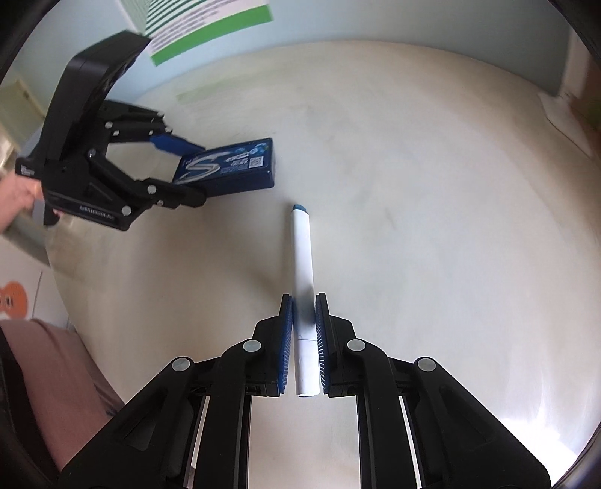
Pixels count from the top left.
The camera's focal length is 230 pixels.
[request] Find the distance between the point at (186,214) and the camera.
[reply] 19.5 centimeters
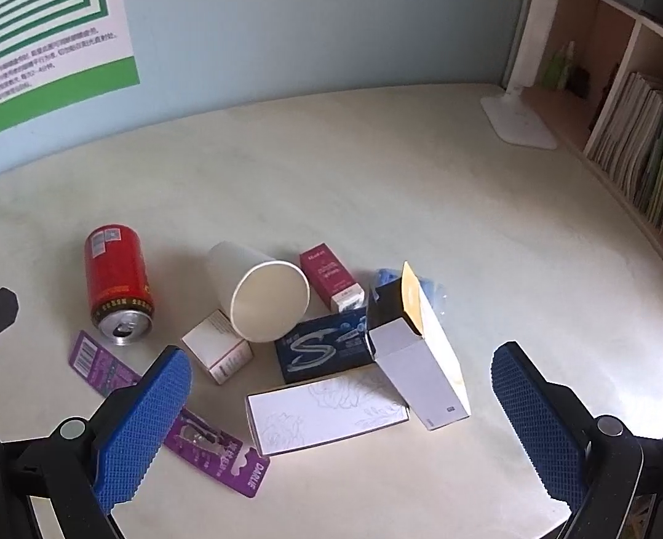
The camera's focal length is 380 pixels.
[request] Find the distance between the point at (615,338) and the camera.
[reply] 33.3 centimeters
